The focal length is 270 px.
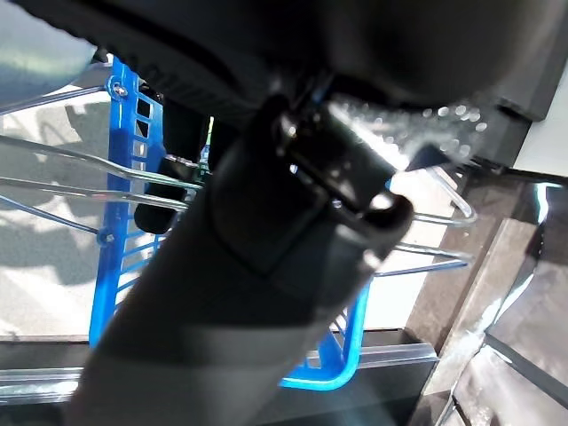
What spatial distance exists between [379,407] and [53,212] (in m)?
0.942

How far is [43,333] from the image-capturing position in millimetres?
529

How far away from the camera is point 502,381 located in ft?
2.651

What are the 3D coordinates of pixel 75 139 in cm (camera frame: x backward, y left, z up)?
(-45.4, 36.0, 14.5)

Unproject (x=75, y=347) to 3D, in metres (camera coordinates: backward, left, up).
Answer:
(-0.522, 0.416, -0.244)

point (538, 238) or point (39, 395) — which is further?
point (538, 238)

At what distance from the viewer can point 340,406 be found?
71.1 centimetres

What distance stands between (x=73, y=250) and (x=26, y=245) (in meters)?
0.072

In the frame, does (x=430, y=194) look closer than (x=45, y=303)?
No

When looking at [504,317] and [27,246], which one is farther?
[504,317]

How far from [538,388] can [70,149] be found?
4.228 ft

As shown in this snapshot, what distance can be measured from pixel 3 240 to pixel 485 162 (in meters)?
1.002

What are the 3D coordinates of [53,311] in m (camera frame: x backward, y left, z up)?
(-0.524, 0.462, -0.173)

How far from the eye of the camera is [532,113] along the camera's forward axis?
1.886ft

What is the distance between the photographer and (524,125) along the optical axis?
0.615 meters

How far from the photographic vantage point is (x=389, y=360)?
0.730 m

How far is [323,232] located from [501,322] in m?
1.053

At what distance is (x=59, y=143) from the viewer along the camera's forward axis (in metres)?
0.447

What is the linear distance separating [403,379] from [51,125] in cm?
101.5

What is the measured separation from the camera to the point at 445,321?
0.812m

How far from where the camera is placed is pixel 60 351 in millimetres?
506

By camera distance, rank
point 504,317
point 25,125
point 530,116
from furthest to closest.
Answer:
point 504,317
point 530,116
point 25,125

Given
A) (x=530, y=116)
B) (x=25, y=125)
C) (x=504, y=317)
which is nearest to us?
(x=25, y=125)
